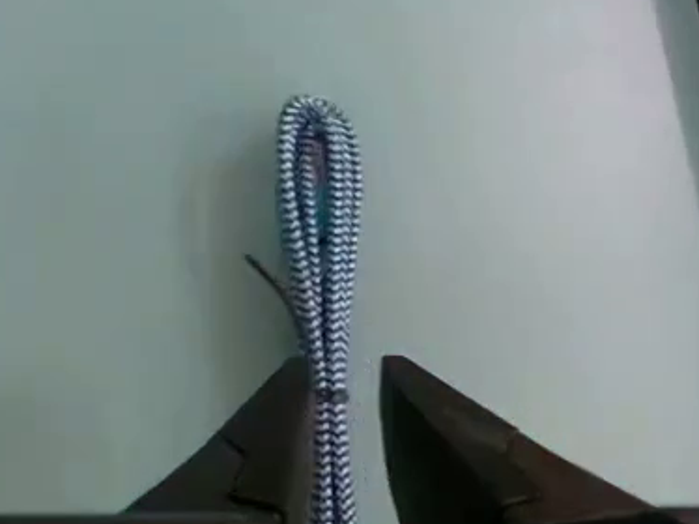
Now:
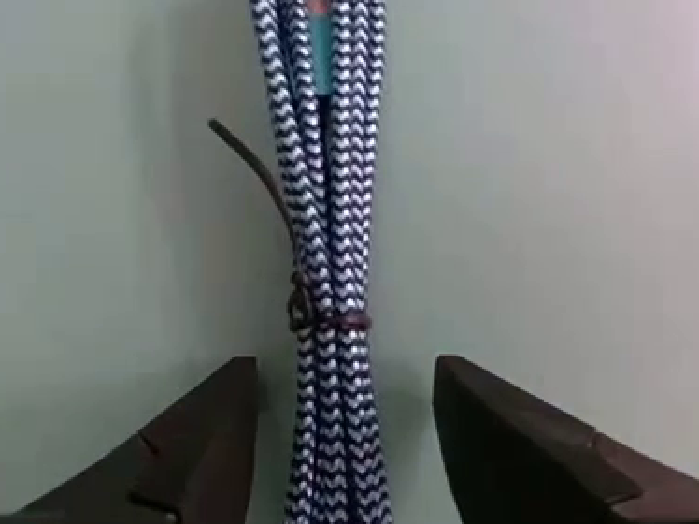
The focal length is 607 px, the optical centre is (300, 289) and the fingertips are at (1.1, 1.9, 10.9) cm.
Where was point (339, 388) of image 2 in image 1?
[330, 441]
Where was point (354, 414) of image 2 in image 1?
[338, 459]
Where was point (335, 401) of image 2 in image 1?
[327, 450]
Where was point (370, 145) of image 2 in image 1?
[352, 266]
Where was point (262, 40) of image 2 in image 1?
[285, 197]
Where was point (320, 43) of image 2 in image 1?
[321, 199]
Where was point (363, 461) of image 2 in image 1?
[343, 491]
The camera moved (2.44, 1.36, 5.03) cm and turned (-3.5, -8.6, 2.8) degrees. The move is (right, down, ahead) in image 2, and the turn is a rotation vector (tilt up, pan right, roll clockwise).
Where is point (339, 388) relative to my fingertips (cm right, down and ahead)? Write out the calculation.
Same point in image 1: (330, 441)
Lens distortion: small
With the camera's turn undone = (330, 441) rotated by (3.5, 8.6, -2.8) degrees = (428, 401)
Disparity in x = 428 - 339 = 89 px
Pixels from centre = 428 - 300 = 128 px
Depth = (focal length * move right - pixels from centre * move ahead) / disparity = (607 * 2.44 - 128 * 5.03) / 89 = (1481.08 - 643.84) / 89 = 837.24 / 89 = 9.4 cm
Right of the camera = (x - centre x) * depth / focal length = (339 - 300) * 9.4 / 607 = 0.6 cm
Down from the camera = (y - centre y) * depth / focal length = (388 - 289) * 9.4 / 607 = 1.5 cm
Offset = (right, down, depth) - fingertips = (0.6, 1.5, 9.4) - (1.1, 1.9, 10.9) = (-0.5, -0.4, -1.5) cm
Would closing now pinch that exact spot? yes
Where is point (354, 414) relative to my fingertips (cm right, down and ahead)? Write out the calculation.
Same point in image 1: (338, 459)
Lens distortion: small
With the camera's turn undone = (338, 459) rotated by (3.5, 8.6, -2.8) degrees = (437, 419)
Disparity in x = 437 - 354 = 83 px
Pixels from centre = 437 - 300 = 137 px
Depth = (focal length * move right - pixels from centre * move ahead) / disparity = (607 * 2.44 - 137 * 5.03) / 83 = (1481.08 - 689.11) / 83 = 791.97 / 83 = 9.5 cm
Right of the camera = (x - centre x) * depth / focal length = (354 - 300) * 9.5 / 607 = 0.8 cm
Down from the camera = (y - centre y) * depth / focal length = (414 - 289) * 9.5 / 607 = 2.0 cm
Offset = (right, down, depth) - fingertips = (0.8, 2.0, 9.5) - (1.1, 1.9, 10.9) = (-0.3, 0.1, -1.4) cm
Would closing now pinch that exact spot? yes
